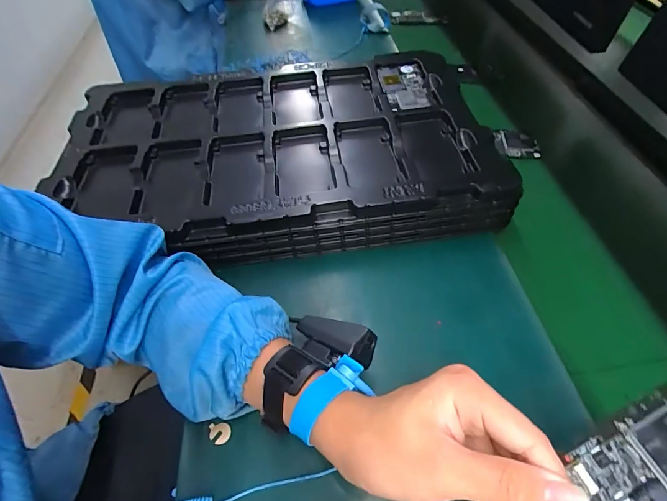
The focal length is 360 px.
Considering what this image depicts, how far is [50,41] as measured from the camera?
104.7 cm

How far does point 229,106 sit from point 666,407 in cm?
58.2

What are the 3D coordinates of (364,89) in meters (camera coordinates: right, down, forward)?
(0.049, -0.251, 0.560)

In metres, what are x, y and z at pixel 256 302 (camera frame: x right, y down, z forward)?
(-0.066, 0.045, 0.307)

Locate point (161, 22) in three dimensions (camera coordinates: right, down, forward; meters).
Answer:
(-0.425, -0.565, 0.885)

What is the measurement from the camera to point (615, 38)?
0.61 m

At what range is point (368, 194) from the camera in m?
0.40

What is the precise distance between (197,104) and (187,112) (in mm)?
19

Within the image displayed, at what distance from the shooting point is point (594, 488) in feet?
0.63

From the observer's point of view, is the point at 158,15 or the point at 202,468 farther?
the point at 158,15

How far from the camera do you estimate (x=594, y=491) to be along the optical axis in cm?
19.3

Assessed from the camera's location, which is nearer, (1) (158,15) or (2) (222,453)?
(2) (222,453)

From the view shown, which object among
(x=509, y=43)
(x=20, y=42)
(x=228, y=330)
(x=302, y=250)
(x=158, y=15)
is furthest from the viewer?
(x=20, y=42)

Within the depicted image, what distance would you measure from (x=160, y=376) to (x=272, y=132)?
12.60 inches

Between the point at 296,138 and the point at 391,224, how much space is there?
0.18 meters

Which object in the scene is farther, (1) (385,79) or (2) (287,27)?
(2) (287,27)

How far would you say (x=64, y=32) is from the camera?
1.03 metres

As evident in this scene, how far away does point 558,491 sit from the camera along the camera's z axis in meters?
0.17

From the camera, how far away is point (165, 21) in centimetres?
87.6

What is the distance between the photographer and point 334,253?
438mm

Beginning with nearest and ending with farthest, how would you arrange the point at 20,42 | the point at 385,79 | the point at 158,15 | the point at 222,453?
the point at 222,453 < the point at 385,79 < the point at 158,15 < the point at 20,42

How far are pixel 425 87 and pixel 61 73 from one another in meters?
1.19

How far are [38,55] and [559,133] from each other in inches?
55.70
